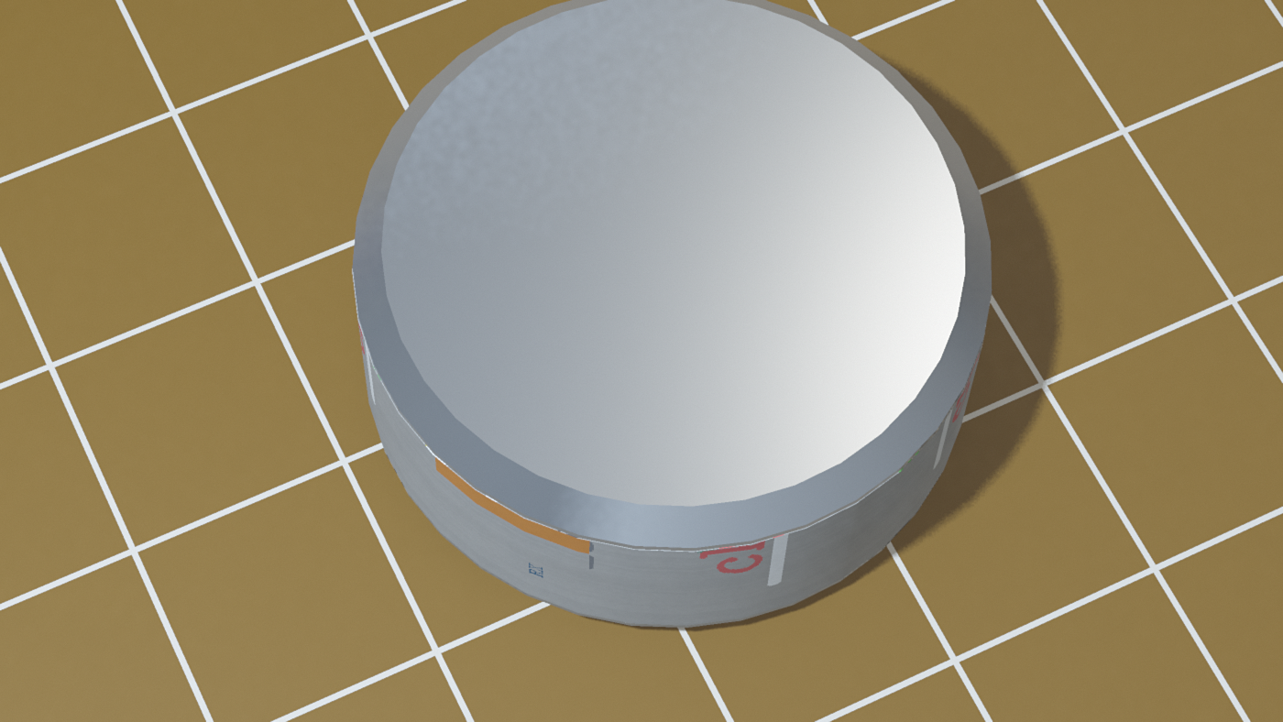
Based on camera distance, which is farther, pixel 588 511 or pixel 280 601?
pixel 280 601

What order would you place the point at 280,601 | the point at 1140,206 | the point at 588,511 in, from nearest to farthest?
1. the point at 588,511
2. the point at 280,601
3. the point at 1140,206

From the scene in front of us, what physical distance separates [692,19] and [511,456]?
0.230 feet

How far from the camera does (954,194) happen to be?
41.0cm

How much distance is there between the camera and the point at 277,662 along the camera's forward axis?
0.41 m

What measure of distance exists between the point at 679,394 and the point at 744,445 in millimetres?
11

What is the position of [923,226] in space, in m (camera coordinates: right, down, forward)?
(0.037, -0.018, 0.407)

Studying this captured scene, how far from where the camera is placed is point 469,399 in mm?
395

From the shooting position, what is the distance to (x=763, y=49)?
419mm

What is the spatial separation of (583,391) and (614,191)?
1.18 inches

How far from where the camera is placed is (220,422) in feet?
1.41

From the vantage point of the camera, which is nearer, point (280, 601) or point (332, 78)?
point (280, 601)

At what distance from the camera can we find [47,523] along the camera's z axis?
424 mm

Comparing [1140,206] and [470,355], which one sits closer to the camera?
[470,355]

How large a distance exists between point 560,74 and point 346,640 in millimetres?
82

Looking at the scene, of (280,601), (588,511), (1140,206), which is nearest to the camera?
(588,511)

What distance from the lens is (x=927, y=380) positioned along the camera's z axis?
1.304 ft

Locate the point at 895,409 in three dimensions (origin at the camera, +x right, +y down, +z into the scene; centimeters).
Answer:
(3.3, 0.6, 39.5)

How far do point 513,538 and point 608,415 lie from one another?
0.02 m

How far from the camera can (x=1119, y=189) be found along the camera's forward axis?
0.45 m

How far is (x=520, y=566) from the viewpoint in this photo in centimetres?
40.8

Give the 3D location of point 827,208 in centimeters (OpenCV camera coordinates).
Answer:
(2.5, -2.0, 40.8)

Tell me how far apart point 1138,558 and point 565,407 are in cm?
8.7
